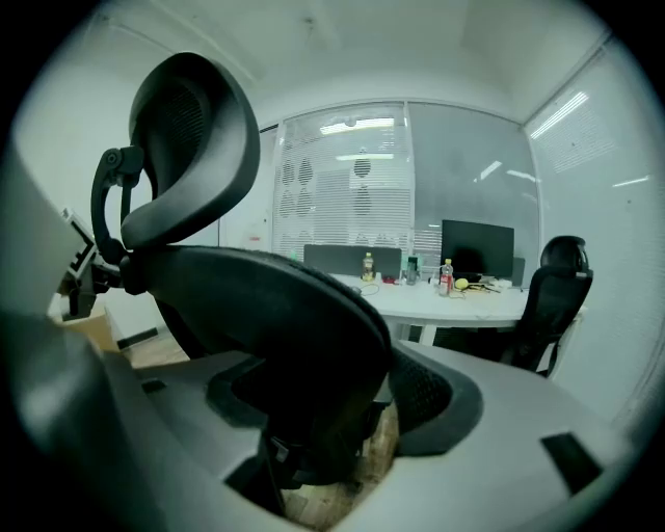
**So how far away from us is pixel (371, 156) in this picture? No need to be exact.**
46in

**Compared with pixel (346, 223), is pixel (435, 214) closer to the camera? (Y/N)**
Y

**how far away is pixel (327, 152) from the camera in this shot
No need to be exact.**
50in

